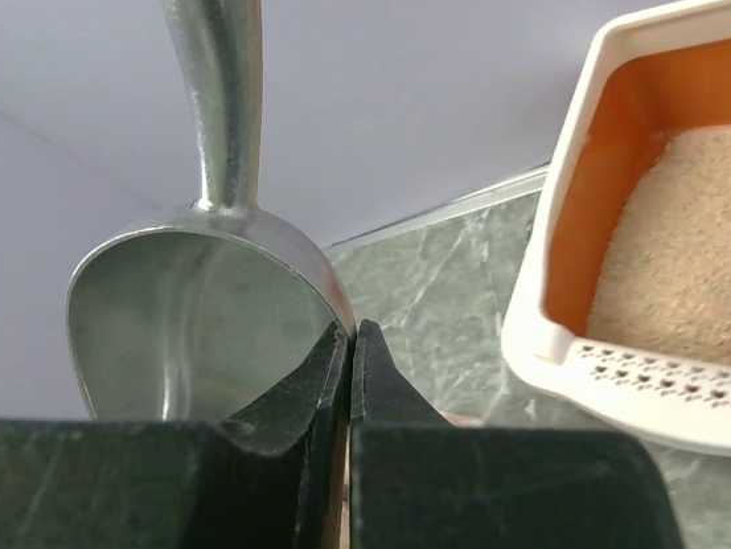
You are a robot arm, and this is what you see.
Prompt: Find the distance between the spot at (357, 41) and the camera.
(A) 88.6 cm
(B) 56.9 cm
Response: B

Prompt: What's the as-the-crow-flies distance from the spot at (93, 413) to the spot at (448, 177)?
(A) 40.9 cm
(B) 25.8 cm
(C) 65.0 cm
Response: C

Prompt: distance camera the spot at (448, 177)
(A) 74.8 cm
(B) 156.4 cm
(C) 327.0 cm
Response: A

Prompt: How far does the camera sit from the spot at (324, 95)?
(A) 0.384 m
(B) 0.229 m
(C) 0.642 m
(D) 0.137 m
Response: C

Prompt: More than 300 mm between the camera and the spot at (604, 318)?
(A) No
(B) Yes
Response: B

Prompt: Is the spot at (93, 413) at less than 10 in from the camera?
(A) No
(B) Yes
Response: B

